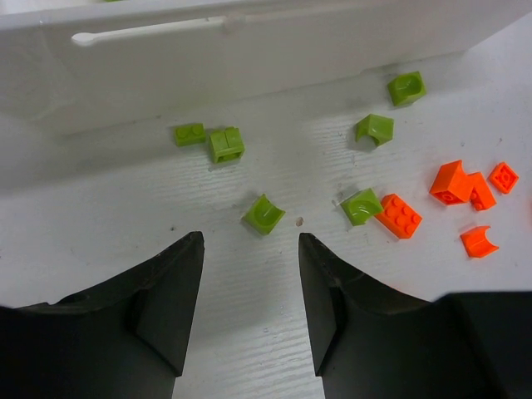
**If the photo were rotated 90 degrees clockwise, which would be further left: the green lego at column 407, row 89 or the green brick at column 263, row 215?**
the green brick

**Would the green lego at column 407, row 89 be right of centre in a horizontally flipped copy of this image?**
no

**An instruction says 'move ___ from the green brick at column 263, row 215 to reach the green lego at column 407, row 89' in the camera's view. Which word would make it wrong, left or right?**
left

**Trimming the image from the top edge downward, which of the green lego at column 407, row 89 or the green brick at column 263, row 215 stays visible longer?**
the green brick

